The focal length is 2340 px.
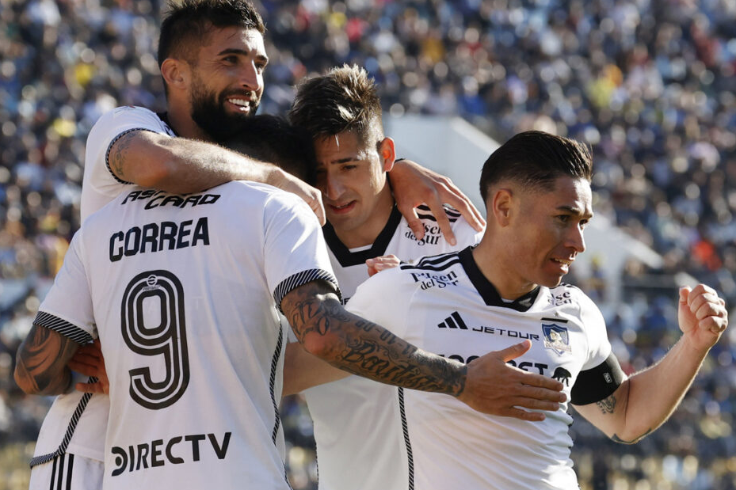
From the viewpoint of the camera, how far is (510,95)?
44297mm

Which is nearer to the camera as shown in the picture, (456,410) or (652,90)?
(456,410)

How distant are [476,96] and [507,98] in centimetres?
58

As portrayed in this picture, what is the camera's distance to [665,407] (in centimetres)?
854

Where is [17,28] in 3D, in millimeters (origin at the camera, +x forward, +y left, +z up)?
(35625, 5342, 3300)

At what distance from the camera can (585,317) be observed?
326 inches

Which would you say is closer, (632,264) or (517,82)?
(632,264)

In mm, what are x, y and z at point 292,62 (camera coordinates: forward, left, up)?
(40383, 1301, 3164)

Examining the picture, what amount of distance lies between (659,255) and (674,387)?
104 ft

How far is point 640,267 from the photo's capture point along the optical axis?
1482 inches

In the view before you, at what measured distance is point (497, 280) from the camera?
7.99m

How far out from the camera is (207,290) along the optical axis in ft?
23.2

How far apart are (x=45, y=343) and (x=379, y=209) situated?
8.74ft

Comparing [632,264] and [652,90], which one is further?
[652,90]

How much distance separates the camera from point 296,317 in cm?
678

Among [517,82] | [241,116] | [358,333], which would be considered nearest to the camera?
[358,333]

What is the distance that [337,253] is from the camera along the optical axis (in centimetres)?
977

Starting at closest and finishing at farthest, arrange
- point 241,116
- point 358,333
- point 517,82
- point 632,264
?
point 358,333 < point 241,116 < point 632,264 < point 517,82

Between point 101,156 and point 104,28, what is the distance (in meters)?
29.7

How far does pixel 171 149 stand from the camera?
7.57 metres

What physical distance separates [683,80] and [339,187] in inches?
1580

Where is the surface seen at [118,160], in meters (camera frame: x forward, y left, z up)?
(7.88, 0.84, 0.29)

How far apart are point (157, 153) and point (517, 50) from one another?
39.8 m
